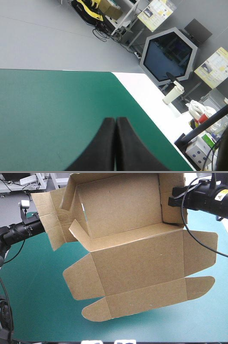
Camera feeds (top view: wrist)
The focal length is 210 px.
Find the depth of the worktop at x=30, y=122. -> 50 centimetres
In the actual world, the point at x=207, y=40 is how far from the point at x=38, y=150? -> 461 centimetres
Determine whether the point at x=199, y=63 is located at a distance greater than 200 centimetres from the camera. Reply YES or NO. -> YES
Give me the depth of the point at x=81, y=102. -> 69 centimetres
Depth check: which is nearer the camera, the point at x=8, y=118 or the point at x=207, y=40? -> the point at x=8, y=118
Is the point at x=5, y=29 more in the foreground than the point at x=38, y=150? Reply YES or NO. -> NO
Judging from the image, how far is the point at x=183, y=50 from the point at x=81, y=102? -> 386 centimetres
